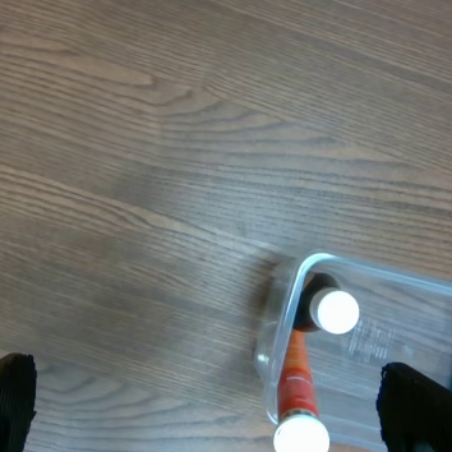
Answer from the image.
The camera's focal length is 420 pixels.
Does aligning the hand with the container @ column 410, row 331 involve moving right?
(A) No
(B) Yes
(B)
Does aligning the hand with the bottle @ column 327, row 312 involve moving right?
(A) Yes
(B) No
(A)
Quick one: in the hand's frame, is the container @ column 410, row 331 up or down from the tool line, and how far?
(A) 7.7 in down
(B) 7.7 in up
(A)
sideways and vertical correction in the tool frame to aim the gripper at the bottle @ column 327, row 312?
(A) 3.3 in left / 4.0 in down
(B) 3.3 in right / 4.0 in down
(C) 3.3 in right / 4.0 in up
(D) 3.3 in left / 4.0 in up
(B)
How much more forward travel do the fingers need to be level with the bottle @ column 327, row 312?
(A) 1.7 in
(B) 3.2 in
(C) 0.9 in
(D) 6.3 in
(D)
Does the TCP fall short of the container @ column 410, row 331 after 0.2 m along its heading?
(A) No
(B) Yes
(B)
